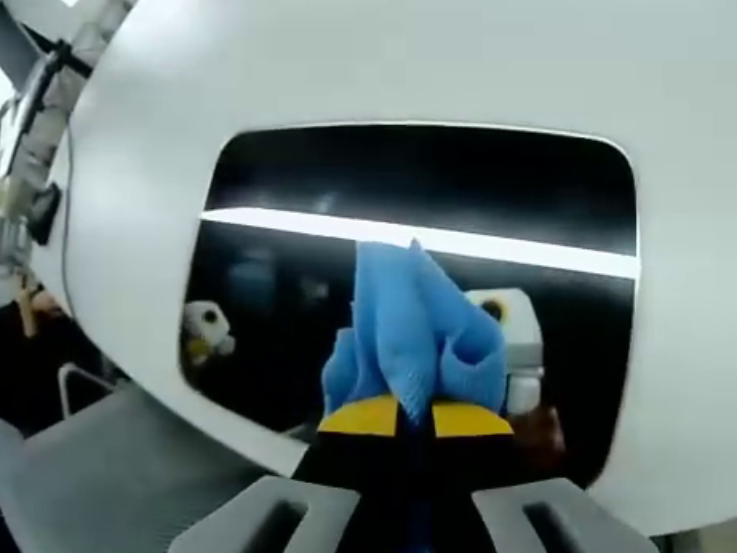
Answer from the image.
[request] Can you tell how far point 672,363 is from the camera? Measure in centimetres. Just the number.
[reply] 9.9
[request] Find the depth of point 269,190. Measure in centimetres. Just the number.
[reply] 17.0
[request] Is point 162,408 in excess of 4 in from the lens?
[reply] Yes.
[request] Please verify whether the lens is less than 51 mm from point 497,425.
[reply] No.
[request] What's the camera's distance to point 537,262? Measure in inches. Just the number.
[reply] 4.8
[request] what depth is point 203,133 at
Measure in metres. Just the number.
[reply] 0.204
